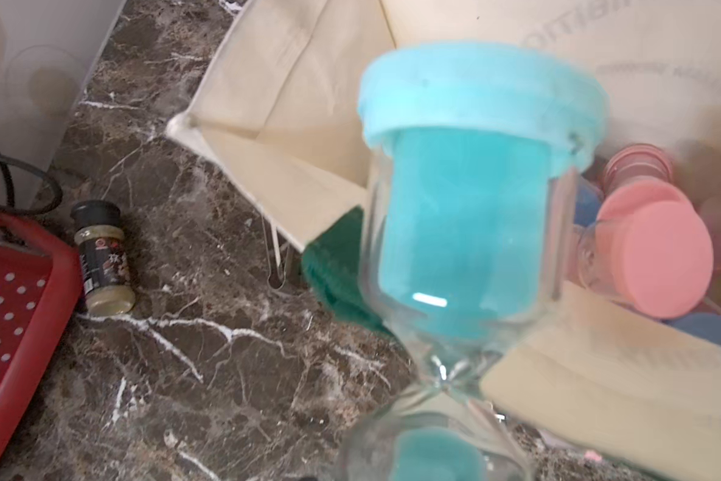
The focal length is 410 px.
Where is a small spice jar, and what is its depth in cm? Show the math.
Position in the image: (109, 294)
Opposite edges: (92, 200), (113, 315)
Span in pixels = sqrt((113 - 92)^2 + (315 - 200)^2) = 117 px
Actual span: about 11.2 cm
Depth = focal length * actual span / span in pixels = 410 * 11.2 / 117 = 39.2 cm
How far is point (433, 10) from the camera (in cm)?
21.4
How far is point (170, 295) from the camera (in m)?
0.409
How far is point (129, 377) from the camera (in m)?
0.400
